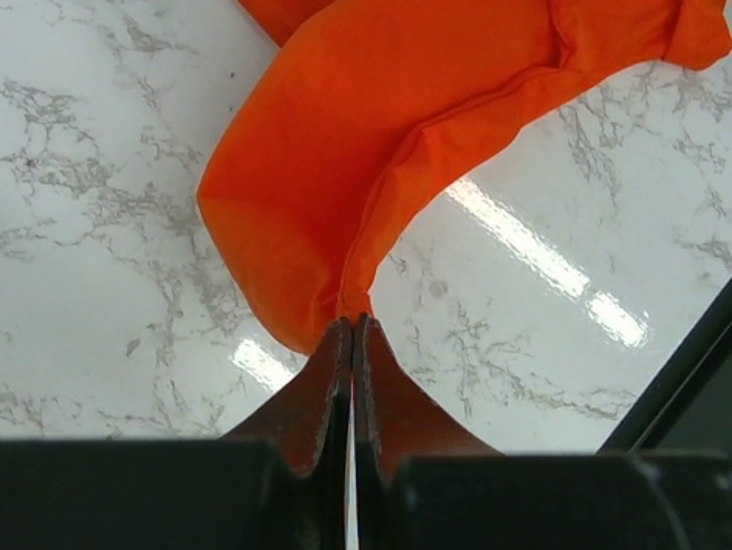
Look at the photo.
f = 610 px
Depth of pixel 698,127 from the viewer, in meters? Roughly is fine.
0.44 metres.

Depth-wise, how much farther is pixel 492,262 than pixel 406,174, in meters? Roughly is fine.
0.07 metres.

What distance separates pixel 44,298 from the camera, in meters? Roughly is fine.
0.40 metres.

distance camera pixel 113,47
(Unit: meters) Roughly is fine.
0.40 metres.

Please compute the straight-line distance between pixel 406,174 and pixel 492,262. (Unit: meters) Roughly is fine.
0.11 metres.

